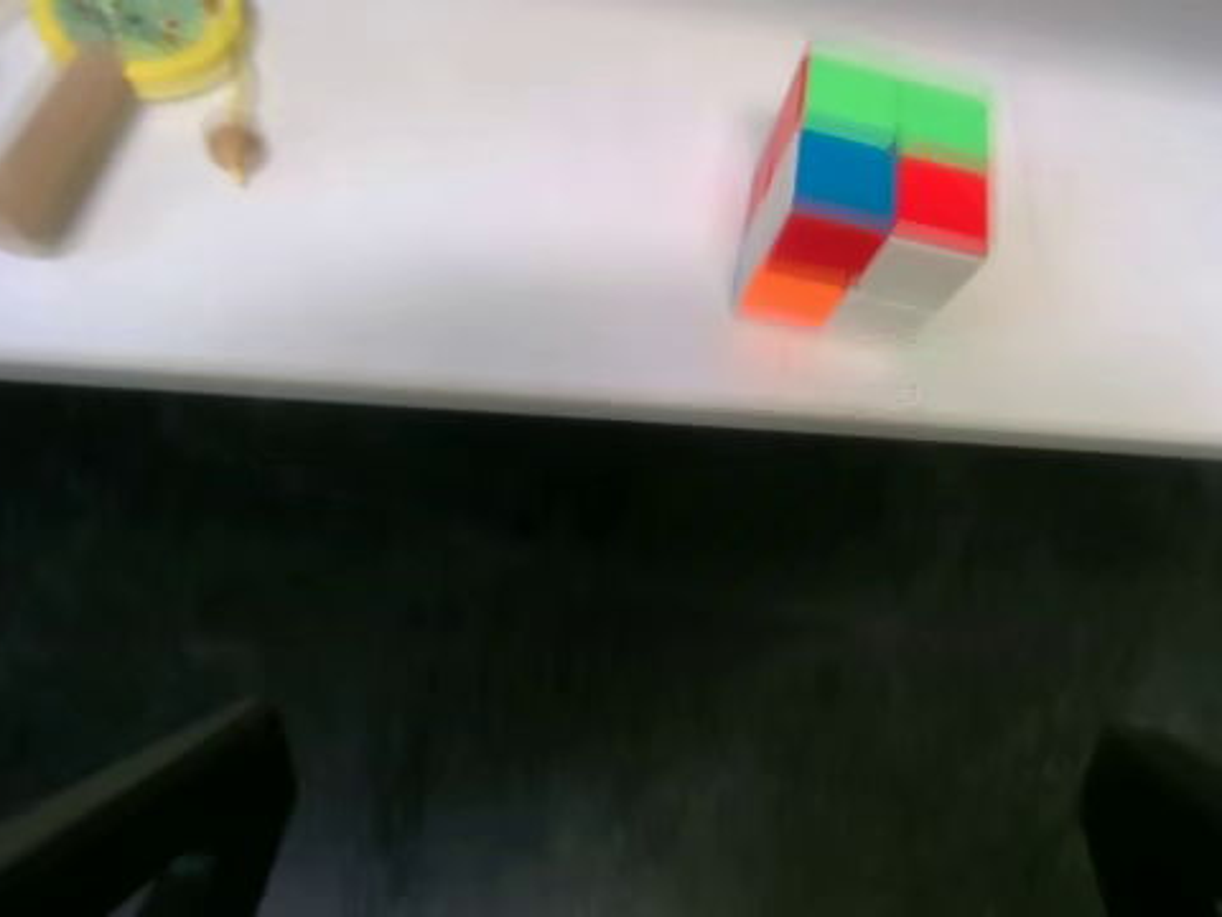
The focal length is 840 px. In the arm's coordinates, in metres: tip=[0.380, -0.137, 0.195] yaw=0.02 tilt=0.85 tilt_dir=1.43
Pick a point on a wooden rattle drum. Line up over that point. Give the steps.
Wooden rattle drum: pixel (123, 64)
Spot straight below the gripper: (588, 745)
Gap right in the picture ≈ -0.135 m
Gap up in the picture ≈ 0.159 m
Picture right, in the arm's axes = (cos(yaw), sin(yaw)) = (cos(0.02), sin(0.02)) = (1.000, 0.020)
Picture up, in the arm's axes = (-sin(yaw), cos(yaw)) = (-0.020, 1.000)
Move = gap right · picture right + gap up · picture up = -0.135 · (1.000, 0.020) + 0.159 · (-0.020, 1.000) = (-0.138, 0.156) m
Goal = tip + move = (0.380, -0.137) + (-0.138, 0.156) = (0.242, 0.019) m
Distance to move = √((-0.138)² + 0.156²) = 0.208 m
Already lined up (within 0.02 m)? 0.208 ≥ 0.02, so no
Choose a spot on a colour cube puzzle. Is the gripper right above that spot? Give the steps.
Colour cube puzzle: pixel (864, 192)
Spot straight below the gripper: (588, 745)
Gap right in the picture ≈ 0.046 m
Gap up in the picture ≈ 0.119 m
Picture right, in the arm's axes = (cos(yaw), sin(yaw)) = (cos(0.02), sin(0.02)) = (1.000, 0.020)
Picture up, in the arm's axes = (-sin(yaw), cos(yaw)) = (-0.020, 1.000)
Move = gap right · picture right + gap up · picture up = 0.046 · (1.000, 0.020) + 0.119 · (-0.020, 1.000) = (0.044, 0.120) m
Goal = tip + move = (0.380, -0.137) + (0.044, 0.120) = (0.424, -0.017) m
Distance to move = √(0.044² + 0.120²) = 0.128 m
Lined up (within 0.02 m)? 0.128 ≥ 0.02, so no
